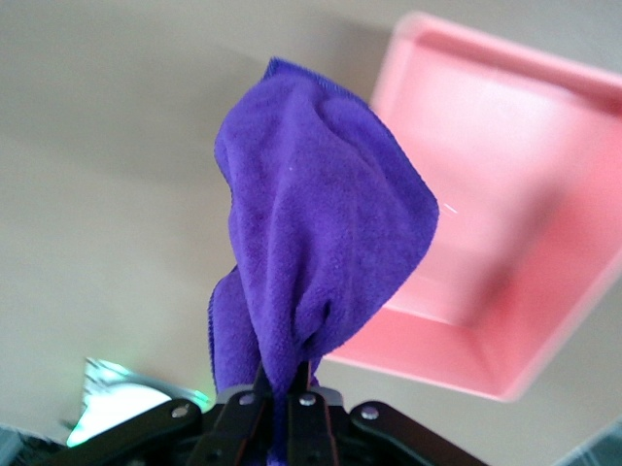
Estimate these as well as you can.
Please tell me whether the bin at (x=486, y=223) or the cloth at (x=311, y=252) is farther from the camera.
the bin

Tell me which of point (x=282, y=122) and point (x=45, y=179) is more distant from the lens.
point (x=45, y=179)

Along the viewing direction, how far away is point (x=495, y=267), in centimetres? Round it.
~44 centimetres

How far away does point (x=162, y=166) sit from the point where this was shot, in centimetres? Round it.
~42 centimetres

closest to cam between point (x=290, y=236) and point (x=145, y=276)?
point (x=290, y=236)

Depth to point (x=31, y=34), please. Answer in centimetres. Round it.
~36 centimetres

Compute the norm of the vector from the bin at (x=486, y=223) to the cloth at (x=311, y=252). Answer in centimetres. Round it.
~34 centimetres

